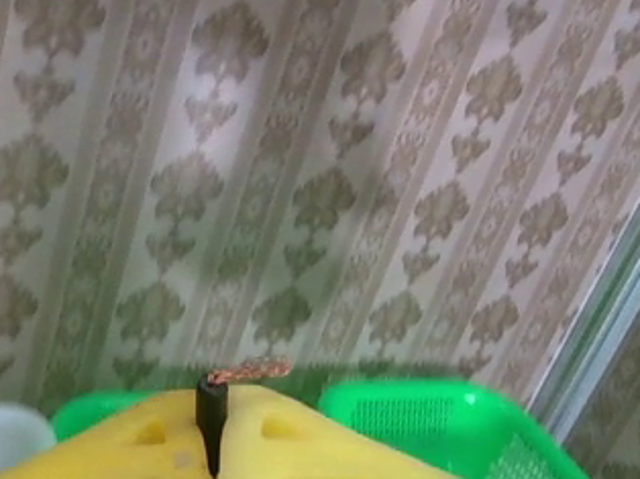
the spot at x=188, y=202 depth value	0.698 m
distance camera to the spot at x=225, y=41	0.627 m
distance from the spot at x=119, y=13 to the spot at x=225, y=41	0.093 m
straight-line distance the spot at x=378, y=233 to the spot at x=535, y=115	0.197 m
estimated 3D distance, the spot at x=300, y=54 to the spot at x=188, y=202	0.163 m
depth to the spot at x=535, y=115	0.823 m
